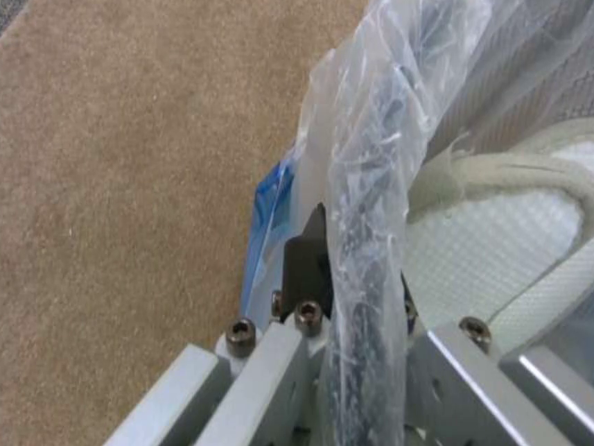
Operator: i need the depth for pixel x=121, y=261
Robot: approx. 13.8in
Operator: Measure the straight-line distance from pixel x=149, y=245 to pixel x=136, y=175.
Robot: approx. 2.5in
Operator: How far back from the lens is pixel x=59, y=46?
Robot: approx. 15.3in
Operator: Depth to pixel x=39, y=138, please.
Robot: approx. 14.0in
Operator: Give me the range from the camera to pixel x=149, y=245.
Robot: approx. 14.2in
